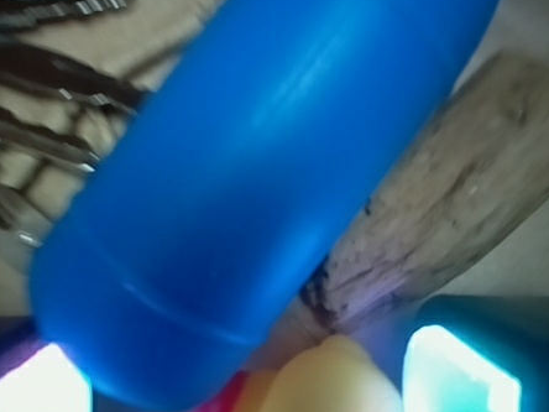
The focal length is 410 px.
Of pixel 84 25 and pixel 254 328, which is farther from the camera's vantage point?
pixel 84 25

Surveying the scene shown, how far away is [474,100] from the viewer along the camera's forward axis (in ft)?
0.23

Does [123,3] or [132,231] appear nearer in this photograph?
[132,231]

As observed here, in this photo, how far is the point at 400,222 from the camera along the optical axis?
6.5 centimetres

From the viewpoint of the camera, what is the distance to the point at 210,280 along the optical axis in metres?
0.05

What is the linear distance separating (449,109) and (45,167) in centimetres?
7.1

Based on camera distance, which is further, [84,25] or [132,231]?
[84,25]

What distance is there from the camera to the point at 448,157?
0.216ft

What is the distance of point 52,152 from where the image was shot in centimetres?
7.0

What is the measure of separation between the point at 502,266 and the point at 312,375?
0.04 metres

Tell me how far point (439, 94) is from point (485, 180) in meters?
0.02

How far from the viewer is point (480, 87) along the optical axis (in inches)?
2.75

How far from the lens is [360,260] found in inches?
2.61

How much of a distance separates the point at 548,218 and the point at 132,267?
0.238 ft

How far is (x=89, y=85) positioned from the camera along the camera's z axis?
72 mm

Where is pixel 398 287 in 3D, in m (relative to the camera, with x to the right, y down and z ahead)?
(0.020, 0.013, 0.068)

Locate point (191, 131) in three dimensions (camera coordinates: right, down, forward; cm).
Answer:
(-1.0, -0.9, 5.0)
